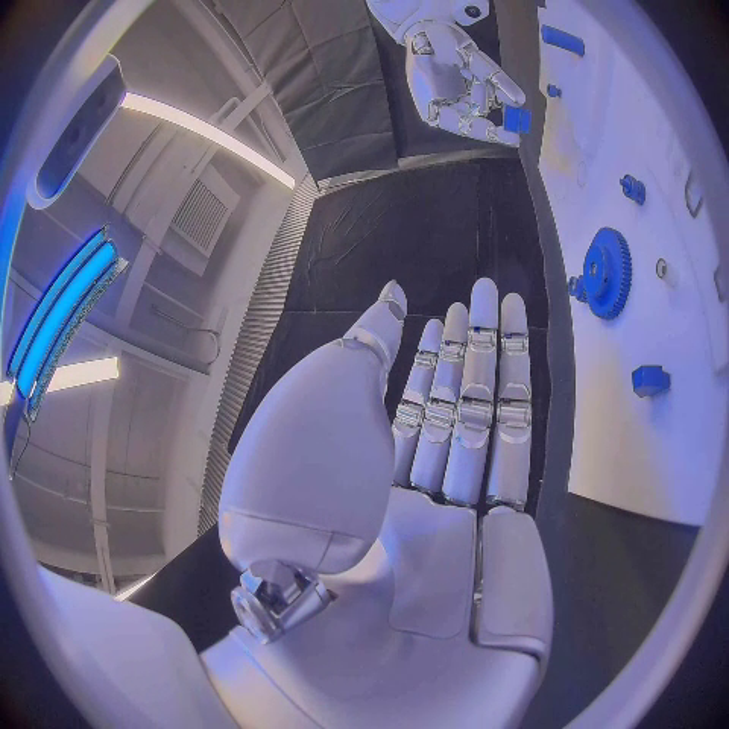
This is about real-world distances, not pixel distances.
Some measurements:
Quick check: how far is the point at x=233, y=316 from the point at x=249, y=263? 44.7 cm
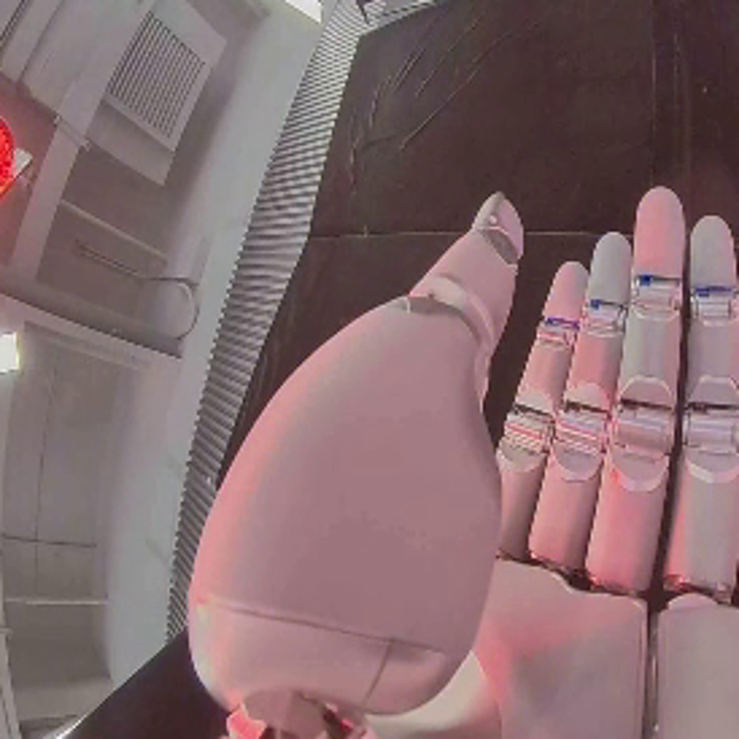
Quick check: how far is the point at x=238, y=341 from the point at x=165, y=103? 141.8 cm
